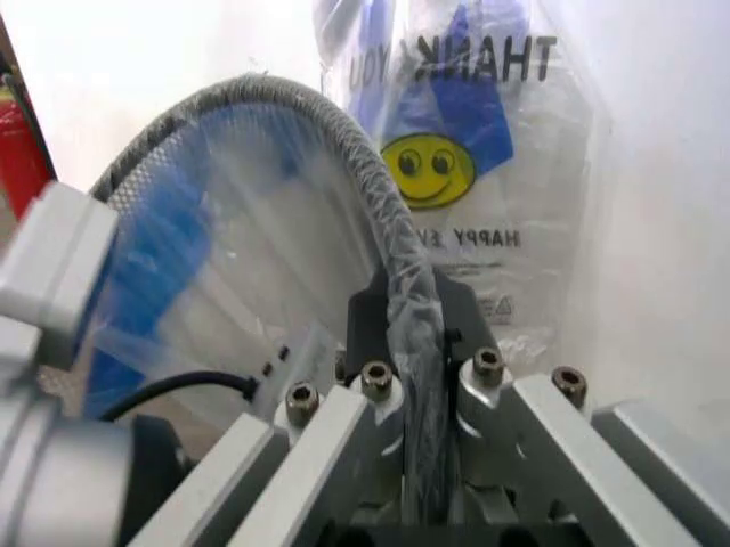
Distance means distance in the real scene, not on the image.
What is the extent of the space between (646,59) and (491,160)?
15.3 cm

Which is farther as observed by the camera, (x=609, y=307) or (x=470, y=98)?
(x=609, y=307)

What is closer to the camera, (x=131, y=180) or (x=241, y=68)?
(x=131, y=180)

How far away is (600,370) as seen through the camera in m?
0.464

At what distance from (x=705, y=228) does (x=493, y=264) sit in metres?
0.209

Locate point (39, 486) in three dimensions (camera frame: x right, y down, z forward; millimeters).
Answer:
(-101, 49, 114)

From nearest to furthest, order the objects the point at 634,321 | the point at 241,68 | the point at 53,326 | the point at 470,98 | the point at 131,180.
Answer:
the point at 53,326
the point at 131,180
the point at 470,98
the point at 634,321
the point at 241,68

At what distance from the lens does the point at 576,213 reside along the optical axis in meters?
0.396

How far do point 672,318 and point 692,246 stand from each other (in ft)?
0.219

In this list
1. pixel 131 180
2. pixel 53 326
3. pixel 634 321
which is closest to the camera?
pixel 53 326

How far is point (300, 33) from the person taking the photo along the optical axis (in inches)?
18.16

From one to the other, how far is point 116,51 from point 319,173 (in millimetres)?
621

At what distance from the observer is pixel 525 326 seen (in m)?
0.437

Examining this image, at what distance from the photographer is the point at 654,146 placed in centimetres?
36.7

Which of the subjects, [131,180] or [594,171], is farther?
[594,171]

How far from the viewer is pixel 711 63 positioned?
13.08 inches

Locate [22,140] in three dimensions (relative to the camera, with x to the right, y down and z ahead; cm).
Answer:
(-65.8, -19.7, 70.7)

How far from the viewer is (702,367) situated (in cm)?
42.1

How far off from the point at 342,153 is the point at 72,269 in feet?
0.349

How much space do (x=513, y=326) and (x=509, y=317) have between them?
0.011 meters

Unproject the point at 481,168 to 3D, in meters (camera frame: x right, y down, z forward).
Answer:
(0.126, -0.086, 0.391)

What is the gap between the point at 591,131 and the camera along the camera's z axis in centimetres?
37.4

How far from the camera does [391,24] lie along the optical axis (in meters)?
0.375
